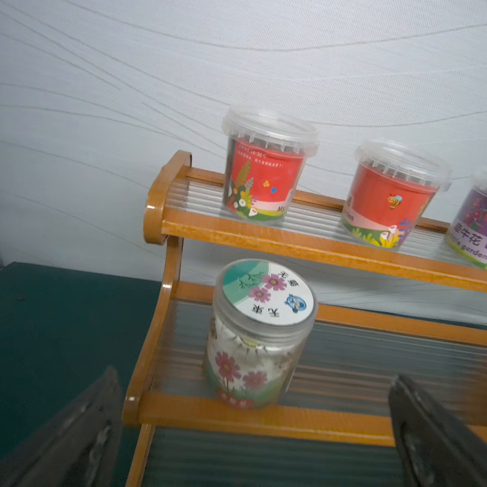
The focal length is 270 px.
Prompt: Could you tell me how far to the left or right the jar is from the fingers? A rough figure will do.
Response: 1mm to the right.

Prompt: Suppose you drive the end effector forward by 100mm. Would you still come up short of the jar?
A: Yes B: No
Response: B

